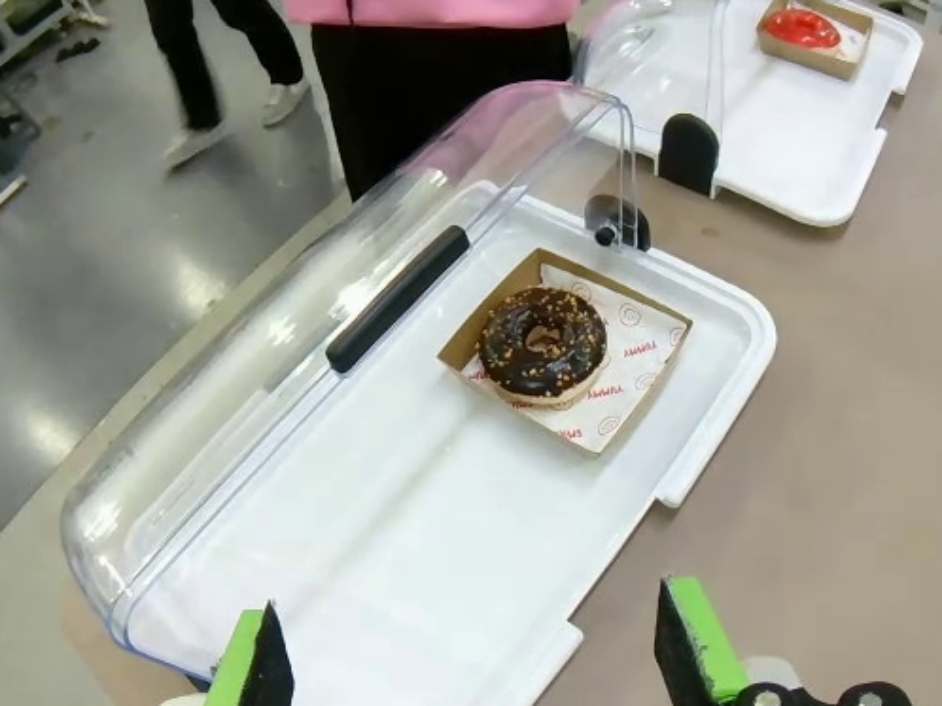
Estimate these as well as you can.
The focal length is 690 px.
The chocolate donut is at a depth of 49.3 centimetres.
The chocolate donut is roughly 9.0 centimetres across.
